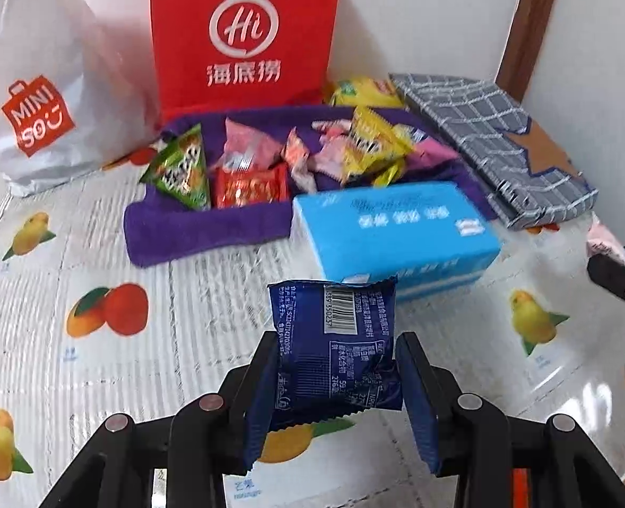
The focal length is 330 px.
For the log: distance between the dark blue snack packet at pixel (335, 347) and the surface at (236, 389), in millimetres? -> Roughly 37mm.
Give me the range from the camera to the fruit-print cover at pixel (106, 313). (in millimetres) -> Roughly 228mm.
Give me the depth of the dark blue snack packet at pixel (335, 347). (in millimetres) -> Roughly 104mm.
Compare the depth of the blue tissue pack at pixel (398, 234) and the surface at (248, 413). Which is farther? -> The blue tissue pack at pixel (398, 234).
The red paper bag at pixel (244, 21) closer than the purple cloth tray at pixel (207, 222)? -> No.
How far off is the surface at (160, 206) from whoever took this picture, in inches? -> Roughly 10in.
